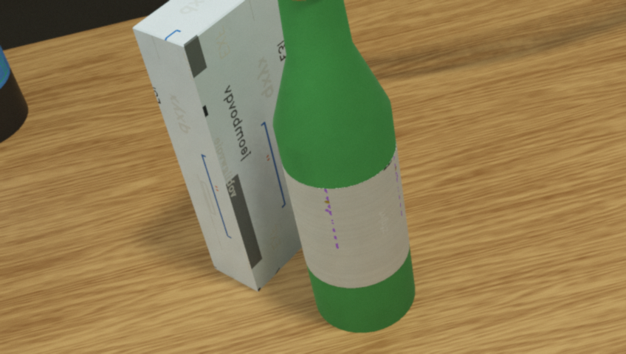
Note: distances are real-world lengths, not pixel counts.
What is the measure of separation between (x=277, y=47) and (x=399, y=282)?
0.146 metres

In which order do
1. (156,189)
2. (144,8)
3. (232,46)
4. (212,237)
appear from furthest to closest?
1. (144,8)
2. (156,189)
3. (212,237)
4. (232,46)

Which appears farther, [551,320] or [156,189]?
[156,189]

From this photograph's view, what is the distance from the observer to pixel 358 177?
458 millimetres

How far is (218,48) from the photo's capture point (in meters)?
0.471

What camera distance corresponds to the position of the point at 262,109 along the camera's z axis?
0.515 m

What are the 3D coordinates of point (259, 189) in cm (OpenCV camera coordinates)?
(-3.1, 0.7, 53.8)

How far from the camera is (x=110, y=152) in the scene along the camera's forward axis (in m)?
0.699

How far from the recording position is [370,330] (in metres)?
0.536

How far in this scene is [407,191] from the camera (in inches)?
24.32

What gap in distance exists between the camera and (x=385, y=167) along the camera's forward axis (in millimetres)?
467

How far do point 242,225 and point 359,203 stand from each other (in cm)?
9.4

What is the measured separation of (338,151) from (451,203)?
17.8 centimetres

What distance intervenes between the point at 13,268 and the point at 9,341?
0.063 m

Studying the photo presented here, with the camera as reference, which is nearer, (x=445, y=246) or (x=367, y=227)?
(x=367, y=227)

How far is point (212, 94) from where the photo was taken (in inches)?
18.86

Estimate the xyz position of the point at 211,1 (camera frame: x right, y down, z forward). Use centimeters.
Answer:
(-5.2, -9.0, 47.7)
